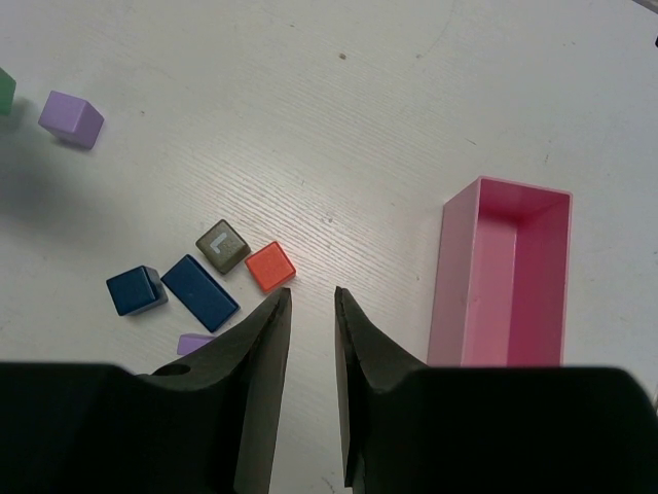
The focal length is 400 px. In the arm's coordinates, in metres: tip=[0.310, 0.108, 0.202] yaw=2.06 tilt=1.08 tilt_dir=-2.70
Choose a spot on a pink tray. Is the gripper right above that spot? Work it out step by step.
Pink tray: at (504, 254)
Where the gripper would land: (300, 316)
Gap right in the image ≈ 0.180 m
Gap up in the image ≈ 0.056 m
Image right, in the arm's axes = (cos(yaw), sin(yaw)) = (cos(2.06), sin(2.06)) = (-0.470, 0.883)
Image up, in the arm's axes = (-sin(yaw), cos(yaw)) = (-0.883, -0.470)
Move = gap right × image right + gap up × image up = 0.180 × (-0.470, 0.883) + 0.056 × (-0.883, -0.470) = (-0.134, 0.133) m
Goal = tip + move = (0.310, 0.108) + (-0.134, 0.133) = (0.176, 0.241) m
Distance to move = √((-0.134)² + 0.133²) = 0.189 m
Lined up (within 0.02 m)? 0.189 ≥ 0.02, so no
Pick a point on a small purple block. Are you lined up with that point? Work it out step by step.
Small purple block: at (69, 117)
Where the gripper would land: (300, 316)
Gap right in the image ≈ -0.185 m
Gap up in the image ≈ 0.150 m
Image right, in the arm's axes = (cos(yaw), sin(yaw)) = (cos(2.06), sin(2.06)) = (-0.470, 0.883)
Image up, in the arm's axes = (-sin(yaw), cos(yaw)) = (-0.883, -0.470)
Move = gap right × image right + gap up × image up = -0.185 × (-0.470, 0.883) + 0.150 × (-0.883, -0.470) = (-0.045, -0.234) m
Goal = tip + move = (0.310, 0.108) + (-0.045, -0.234) = (0.265, -0.126) m
Distance to move = √((-0.045)² + (-0.234)²) = 0.238 m
Lined up (within 0.02 m)? 0.238 ≥ 0.02, so no
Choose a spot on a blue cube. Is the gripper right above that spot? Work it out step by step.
Blue cube: at (138, 292)
Where the gripper would land: (300, 316)
Gap right in the image ≈ -0.121 m
Gap up in the image ≈ 0.015 m
Image right, in the arm's axes = (cos(yaw), sin(yaw)) = (cos(2.06), sin(2.06)) = (-0.470, 0.883)
Image up, in the arm's axes = (-sin(yaw), cos(yaw)) = (-0.883, -0.470)
Move = gap right × image right + gap up × image up = -0.121 × (-0.470, 0.883) + 0.015 × (-0.883, -0.470) = (0.044, -0.114) m
Goal = tip + move = (0.310, 0.108) + (0.044, -0.114) = (0.354, -0.006) m
Distance to move = √(0.044² + (-0.114)²) = 0.122 m
Lined up (within 0.02 m)? 0.122 ≥ 0.02, so no
